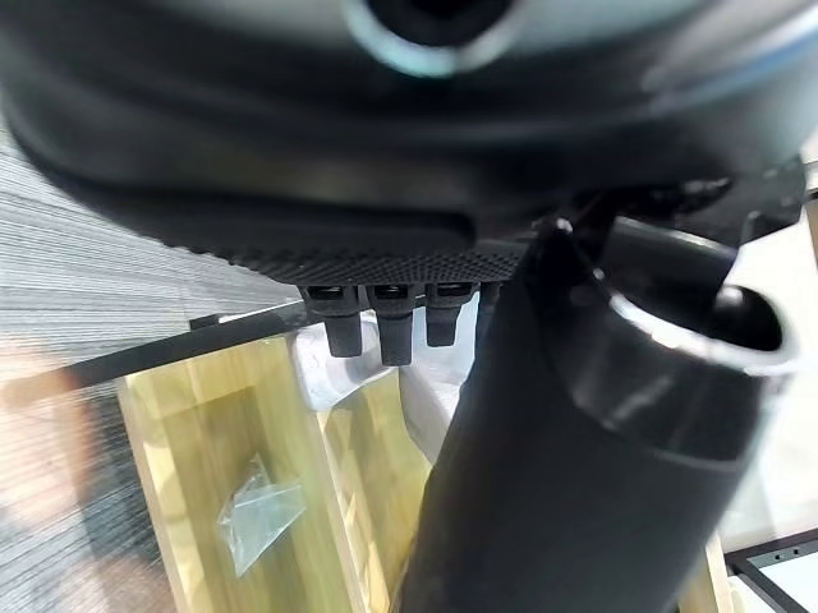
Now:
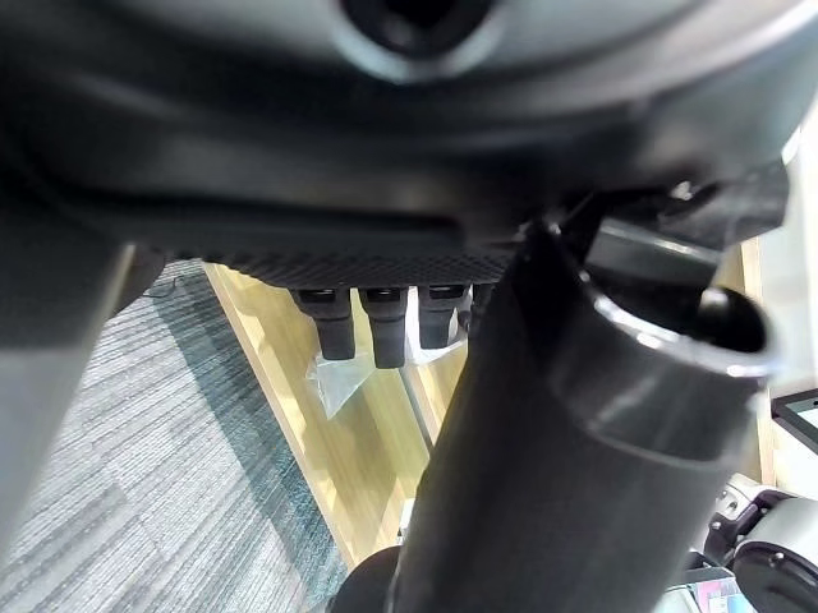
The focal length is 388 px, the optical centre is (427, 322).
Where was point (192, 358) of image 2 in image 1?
[85, 494]
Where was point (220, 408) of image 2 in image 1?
[106, 557]
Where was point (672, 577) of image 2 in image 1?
on the gripper
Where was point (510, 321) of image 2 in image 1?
on the gripper
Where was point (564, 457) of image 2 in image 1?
on the gripper
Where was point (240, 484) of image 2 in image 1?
out of view
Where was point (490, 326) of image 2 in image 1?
on the gripper
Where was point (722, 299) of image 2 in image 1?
on the gripper
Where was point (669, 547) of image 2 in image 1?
on the gripper
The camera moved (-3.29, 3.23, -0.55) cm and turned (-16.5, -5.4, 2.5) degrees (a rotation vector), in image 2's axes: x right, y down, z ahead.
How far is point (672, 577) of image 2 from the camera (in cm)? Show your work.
In image 1: it moves with the camera, so can't triangulate
Depth by eye ≈ 6.8 cm
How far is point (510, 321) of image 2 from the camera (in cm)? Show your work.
In image 1: it moves with the camera, so can't triangulate
Depth by eye ≈ 6.3 cm
